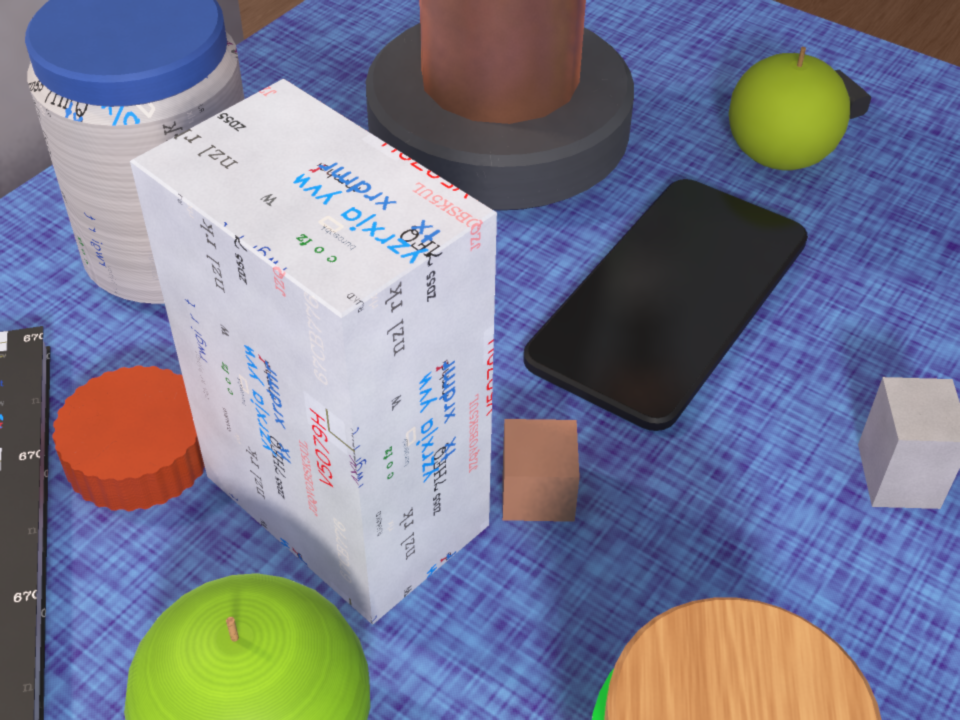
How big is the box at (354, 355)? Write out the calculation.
Physical size ≈ 19.3 cm
Opposite edges: (287, 81), (412, 590)
Size in pixels = √((412 − 287)² + (590 − 81)²) = 524 px
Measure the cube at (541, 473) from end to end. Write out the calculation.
Physical size ≈ 4.0 cm
Opposite edges: (541, 419), (541, 520)
Size in pixels = 520 − 419 = 101 px
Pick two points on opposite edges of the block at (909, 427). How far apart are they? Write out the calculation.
Physical size ≈ 5.3 cm
Opposite edges: (907, 507), (911, 378)
Size in pixels = √((911 − 907)² + (507 − 378)²) = 129 px
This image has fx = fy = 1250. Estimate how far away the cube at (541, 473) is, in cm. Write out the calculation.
Depth = focal length × physical size / size in pixels = 1250 × 4.0 / 101 = 49.5 cm
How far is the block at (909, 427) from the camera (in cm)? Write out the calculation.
Depth = focal length × physical size / size in pixels = 1250 × 5.3 / 129 = 51.4 cm
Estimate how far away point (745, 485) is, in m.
0.515
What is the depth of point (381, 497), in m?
0.420
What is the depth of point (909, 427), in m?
0.481
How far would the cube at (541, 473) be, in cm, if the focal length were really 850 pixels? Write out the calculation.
Depth = focal length × physical size / size in pixels = 850 × 4.0 / 101 = 33.7 cm
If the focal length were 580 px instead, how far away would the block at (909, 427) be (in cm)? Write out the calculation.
Depth = focal length × physical size / size in pixels = 580 × 5.3 / 129 = 23.8 cm
